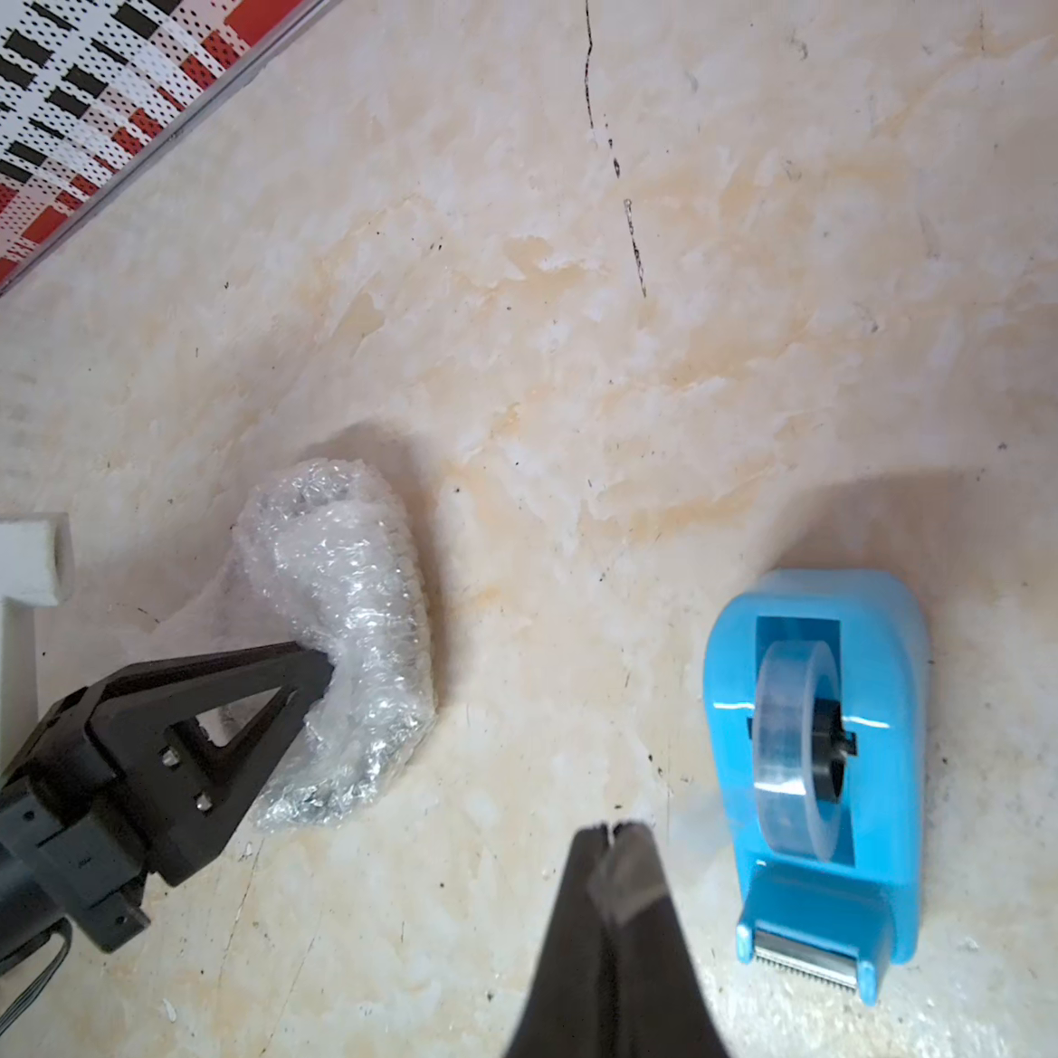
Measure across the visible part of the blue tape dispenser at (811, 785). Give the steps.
Real span ≈ 5.1 cm
Opposite edges: (720, 783), (922, 789)
Span in the image = √((922 − 720)² + (789 − 783)²) = 202 px
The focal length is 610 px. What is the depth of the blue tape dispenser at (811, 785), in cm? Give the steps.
Distance = focal length × real span / span in the image = 610 × 5.1 / 202 = 15.4 cm
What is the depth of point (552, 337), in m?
0.270
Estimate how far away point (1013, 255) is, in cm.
18.7
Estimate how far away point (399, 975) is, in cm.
27.4
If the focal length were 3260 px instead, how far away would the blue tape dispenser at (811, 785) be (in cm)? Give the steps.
Distance = focal length × real span / span in the image = 3260 × 5.1 / 202 = 82.3 cm
